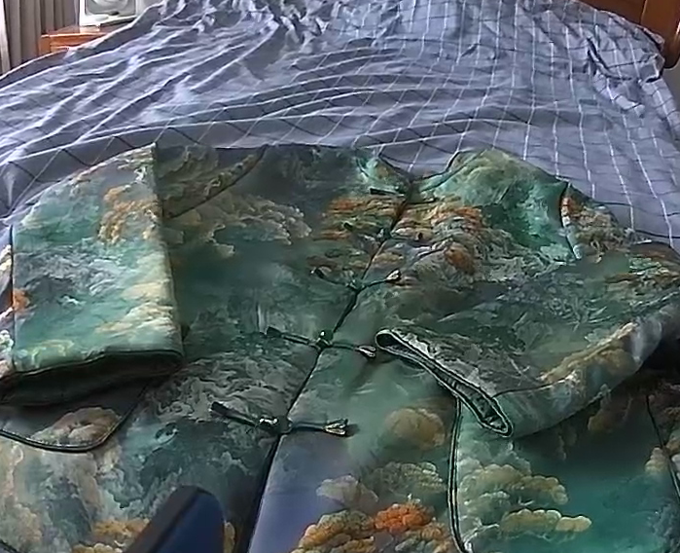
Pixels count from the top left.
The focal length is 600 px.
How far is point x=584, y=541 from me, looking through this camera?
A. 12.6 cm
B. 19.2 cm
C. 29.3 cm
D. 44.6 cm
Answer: C.
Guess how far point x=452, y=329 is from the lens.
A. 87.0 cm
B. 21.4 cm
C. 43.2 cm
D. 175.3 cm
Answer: C.
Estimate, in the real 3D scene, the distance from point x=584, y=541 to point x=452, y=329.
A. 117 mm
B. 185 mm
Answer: B.
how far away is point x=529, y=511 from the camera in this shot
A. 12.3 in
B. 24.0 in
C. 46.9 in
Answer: A.
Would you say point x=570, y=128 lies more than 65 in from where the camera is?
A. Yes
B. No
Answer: B.
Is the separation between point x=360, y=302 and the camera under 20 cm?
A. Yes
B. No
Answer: B.
